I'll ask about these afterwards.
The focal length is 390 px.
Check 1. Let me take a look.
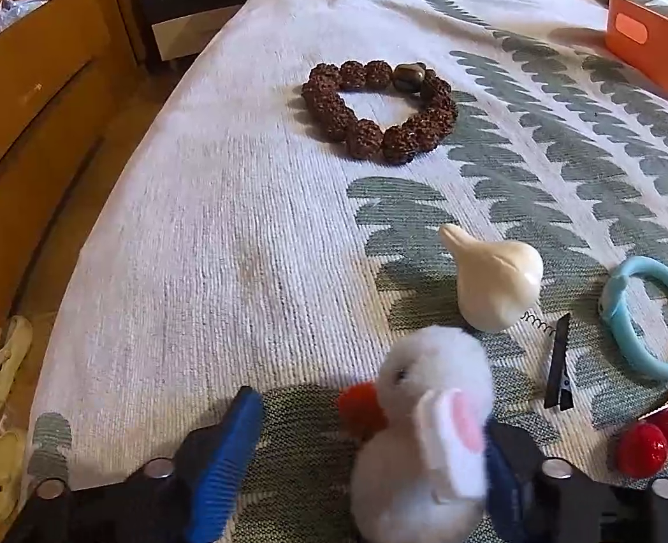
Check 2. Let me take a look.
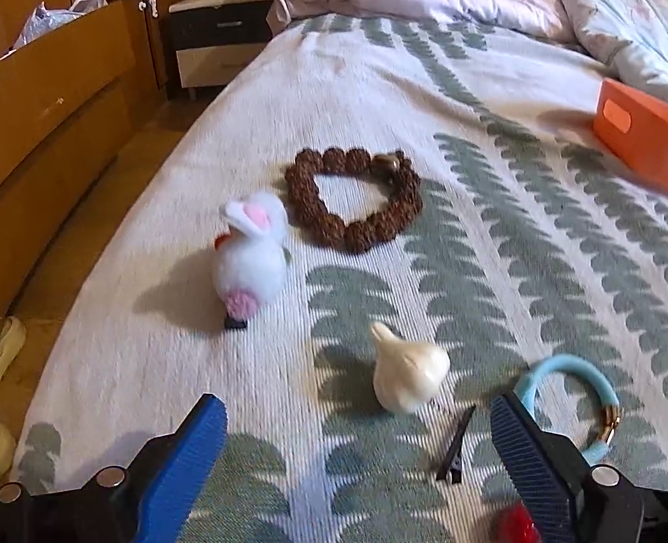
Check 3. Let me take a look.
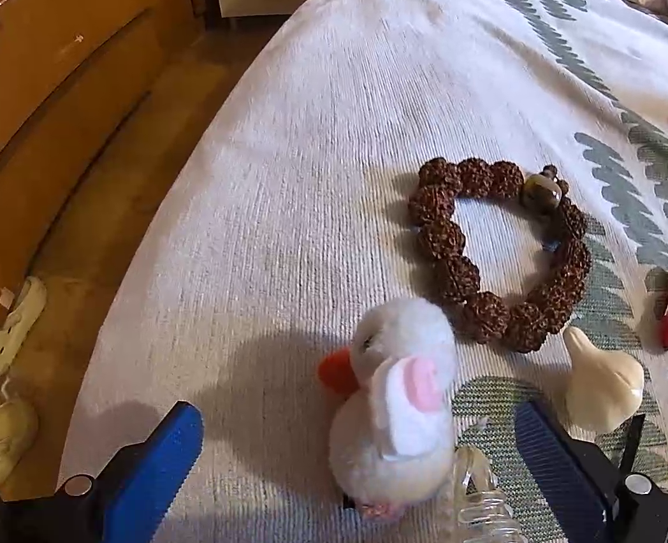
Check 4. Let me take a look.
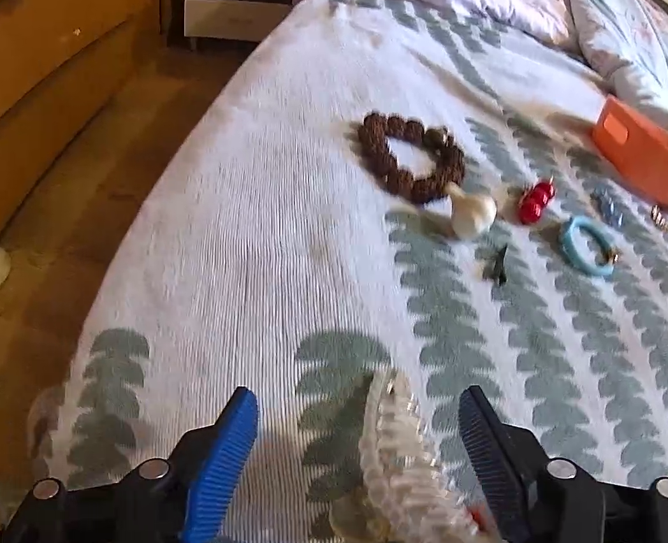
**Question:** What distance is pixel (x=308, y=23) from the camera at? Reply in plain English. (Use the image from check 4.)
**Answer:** Approximately 21.3 inches.

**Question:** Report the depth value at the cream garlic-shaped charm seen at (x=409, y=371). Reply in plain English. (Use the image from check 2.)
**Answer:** Roughly 5.7 inches from the viewpoint.

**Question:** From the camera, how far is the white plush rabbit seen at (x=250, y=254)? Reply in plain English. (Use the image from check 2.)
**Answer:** Its depth is about 6.5 inches.

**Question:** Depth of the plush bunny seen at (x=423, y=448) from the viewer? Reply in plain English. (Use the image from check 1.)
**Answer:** Estimated at 2.9 inches.

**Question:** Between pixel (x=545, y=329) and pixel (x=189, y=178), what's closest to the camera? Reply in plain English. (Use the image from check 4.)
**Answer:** Pixel (x=545, y=329) is in front.

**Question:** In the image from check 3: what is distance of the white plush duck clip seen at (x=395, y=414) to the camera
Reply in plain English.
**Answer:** The camera is 2.9 inches from the white plush duck clip seen at (x=395, y=414).

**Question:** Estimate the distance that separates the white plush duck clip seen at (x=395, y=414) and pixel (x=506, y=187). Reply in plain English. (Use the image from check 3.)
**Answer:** Around 5.4 inches.

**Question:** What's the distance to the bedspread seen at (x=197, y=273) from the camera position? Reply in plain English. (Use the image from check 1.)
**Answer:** Roughly 6.2 inches.

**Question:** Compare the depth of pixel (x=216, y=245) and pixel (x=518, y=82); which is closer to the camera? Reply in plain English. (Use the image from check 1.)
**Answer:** Pixel (x=216, y=245) is the nearer one.

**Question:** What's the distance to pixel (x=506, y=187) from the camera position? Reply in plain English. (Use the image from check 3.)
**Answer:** 6.7 inches.

